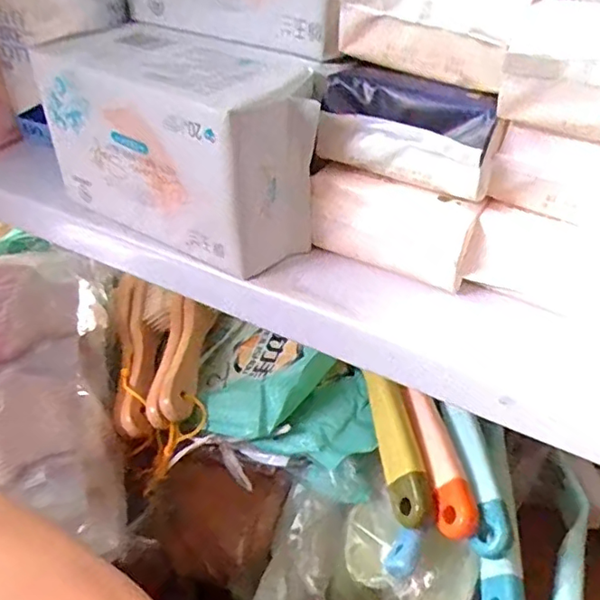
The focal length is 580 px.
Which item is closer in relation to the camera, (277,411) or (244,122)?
(244,122)

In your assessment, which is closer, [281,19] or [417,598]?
[281,19]

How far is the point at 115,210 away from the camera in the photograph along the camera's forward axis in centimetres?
35.1

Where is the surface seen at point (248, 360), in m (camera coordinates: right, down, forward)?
(-0.043, 0.051, 0.496)

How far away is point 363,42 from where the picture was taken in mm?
298

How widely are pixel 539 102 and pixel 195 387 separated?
33.5cm

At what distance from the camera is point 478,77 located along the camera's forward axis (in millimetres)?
274

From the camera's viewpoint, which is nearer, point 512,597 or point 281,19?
point 281,19

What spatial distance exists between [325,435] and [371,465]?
0.128 ft

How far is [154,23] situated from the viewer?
0.351m

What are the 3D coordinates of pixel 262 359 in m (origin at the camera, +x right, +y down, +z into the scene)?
(-0.032, 0.050, 0.493)

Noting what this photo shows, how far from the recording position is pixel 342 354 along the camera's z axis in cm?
30.9

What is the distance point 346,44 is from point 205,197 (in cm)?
10.8

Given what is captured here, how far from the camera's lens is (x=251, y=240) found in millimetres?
313

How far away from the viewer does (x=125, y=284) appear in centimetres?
57.6

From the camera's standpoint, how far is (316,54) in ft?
1.034

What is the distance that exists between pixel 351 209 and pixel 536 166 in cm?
9.4

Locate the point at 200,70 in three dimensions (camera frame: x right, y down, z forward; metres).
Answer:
(-0.051, -0.118, 0.300)

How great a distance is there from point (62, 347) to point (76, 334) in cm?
2.2

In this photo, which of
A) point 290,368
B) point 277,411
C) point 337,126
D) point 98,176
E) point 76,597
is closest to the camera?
point 76,597

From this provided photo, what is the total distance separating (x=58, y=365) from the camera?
0.461 metres

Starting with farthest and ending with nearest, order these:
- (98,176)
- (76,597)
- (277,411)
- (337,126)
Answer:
1. (277,411)
2. (98,176)
3. (337,126)
4. (76,597)

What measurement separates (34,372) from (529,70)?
397 mm
